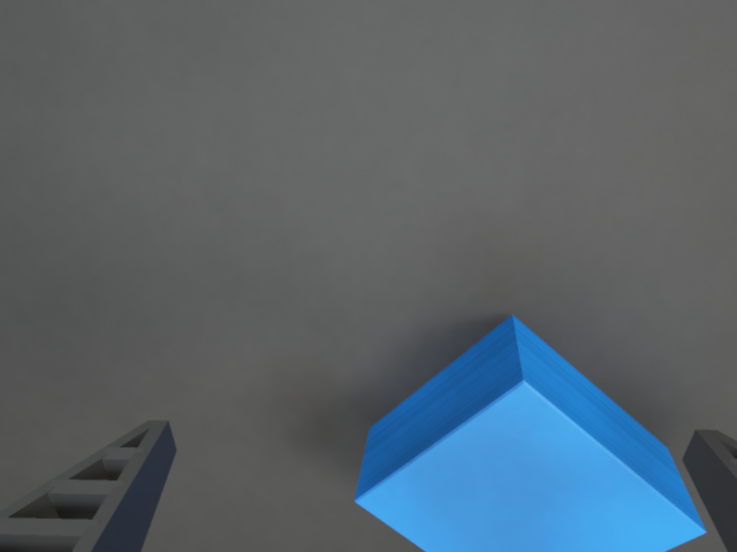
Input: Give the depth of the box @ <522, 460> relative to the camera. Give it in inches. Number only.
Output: 7.8
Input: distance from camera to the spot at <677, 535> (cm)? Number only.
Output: 20.4
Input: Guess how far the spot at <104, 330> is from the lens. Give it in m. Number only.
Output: 0.262
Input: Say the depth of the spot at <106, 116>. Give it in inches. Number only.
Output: 8.2
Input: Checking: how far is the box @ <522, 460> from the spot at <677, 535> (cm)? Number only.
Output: 7.0
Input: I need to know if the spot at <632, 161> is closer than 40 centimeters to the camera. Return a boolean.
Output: true
